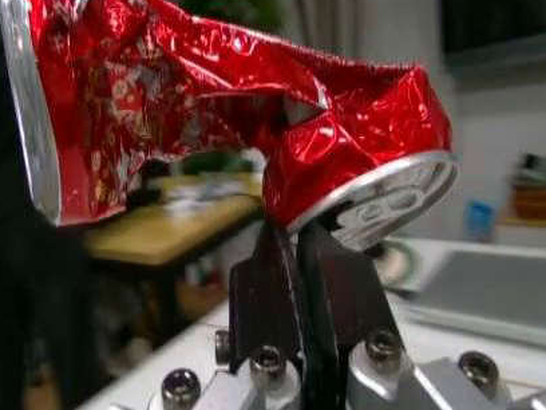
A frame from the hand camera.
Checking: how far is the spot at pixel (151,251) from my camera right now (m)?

1.248 m

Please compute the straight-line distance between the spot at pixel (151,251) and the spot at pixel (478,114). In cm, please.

178.8 cm

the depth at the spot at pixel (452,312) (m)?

0.582 m

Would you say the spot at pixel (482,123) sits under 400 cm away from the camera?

yes

